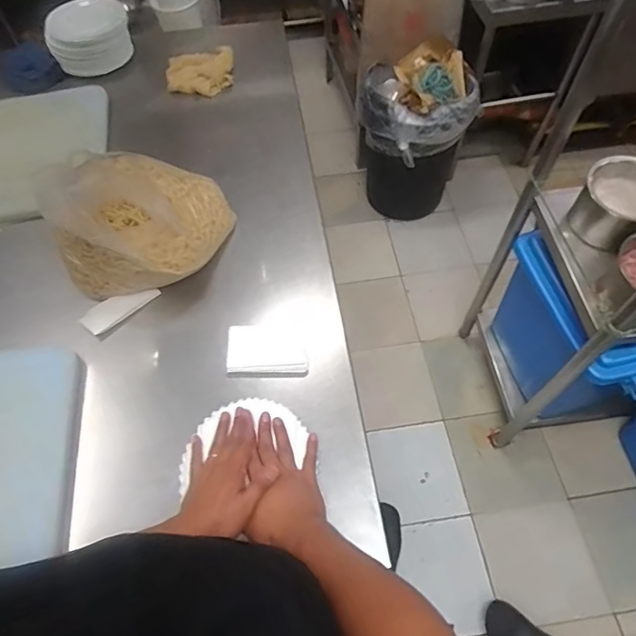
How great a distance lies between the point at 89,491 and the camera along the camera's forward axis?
77.1 cm

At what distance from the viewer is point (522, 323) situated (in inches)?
59.62

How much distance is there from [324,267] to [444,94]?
1.084m

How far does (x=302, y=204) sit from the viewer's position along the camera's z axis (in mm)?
1021

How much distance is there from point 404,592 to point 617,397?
1.187m

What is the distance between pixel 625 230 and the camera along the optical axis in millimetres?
1036

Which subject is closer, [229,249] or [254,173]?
[229,249]

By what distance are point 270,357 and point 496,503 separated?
3.498ft

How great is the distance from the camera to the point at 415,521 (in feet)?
4.874

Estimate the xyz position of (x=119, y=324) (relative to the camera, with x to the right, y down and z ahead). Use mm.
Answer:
(-345, 11, 855)

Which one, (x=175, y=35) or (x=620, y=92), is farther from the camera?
(x=620, y=92)

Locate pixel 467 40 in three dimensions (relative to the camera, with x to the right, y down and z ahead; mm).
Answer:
(536, -995, 1769)

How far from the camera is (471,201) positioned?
214.7 centimetres

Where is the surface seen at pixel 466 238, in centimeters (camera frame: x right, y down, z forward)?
(64.6, -34.4, 214.0)

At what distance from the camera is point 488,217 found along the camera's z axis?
2.103 metres

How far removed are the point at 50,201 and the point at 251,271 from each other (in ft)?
1.155

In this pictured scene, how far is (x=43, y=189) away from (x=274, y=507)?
2.000ft

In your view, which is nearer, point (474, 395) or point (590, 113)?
point (474, 395)

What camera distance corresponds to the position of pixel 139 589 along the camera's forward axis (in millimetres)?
349

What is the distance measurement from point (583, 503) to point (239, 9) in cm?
265.7

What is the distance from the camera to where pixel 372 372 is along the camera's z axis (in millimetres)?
1718

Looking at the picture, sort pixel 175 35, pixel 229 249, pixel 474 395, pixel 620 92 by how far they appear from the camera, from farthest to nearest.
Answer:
pixel 620 92
pixel 474 395
pixel 175 35
pixel 229 249

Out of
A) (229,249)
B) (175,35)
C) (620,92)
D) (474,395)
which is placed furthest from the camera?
(620,92)
